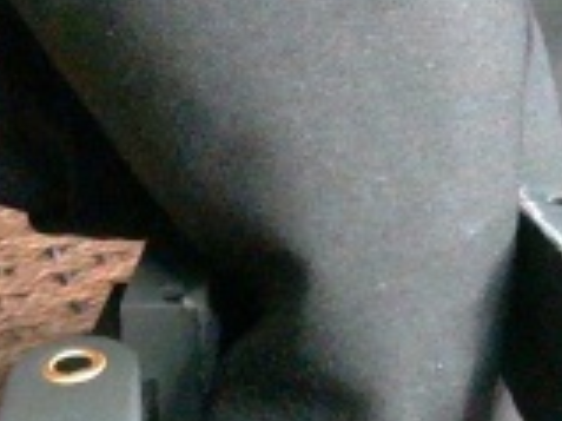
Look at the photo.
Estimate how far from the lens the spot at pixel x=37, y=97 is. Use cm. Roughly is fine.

10

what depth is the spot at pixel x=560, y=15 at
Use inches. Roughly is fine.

8

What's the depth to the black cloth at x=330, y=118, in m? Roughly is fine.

0.08

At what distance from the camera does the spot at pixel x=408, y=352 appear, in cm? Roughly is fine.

8

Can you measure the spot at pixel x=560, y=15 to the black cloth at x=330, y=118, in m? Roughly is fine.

0.16

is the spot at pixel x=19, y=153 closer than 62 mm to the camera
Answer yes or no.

No

